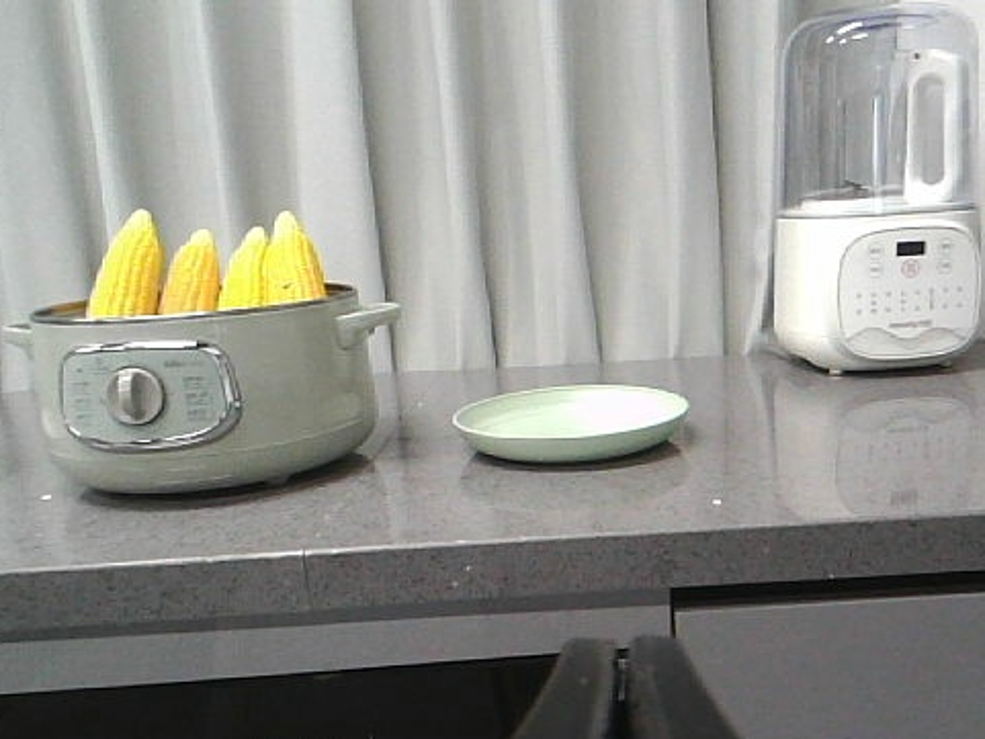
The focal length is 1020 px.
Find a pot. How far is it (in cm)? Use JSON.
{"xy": [259, 394], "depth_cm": 71.8}
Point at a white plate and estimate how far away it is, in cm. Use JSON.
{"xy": [617, 410], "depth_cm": 89.9}
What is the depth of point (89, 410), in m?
0.696
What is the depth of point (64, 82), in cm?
115.5
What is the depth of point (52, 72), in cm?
114.9
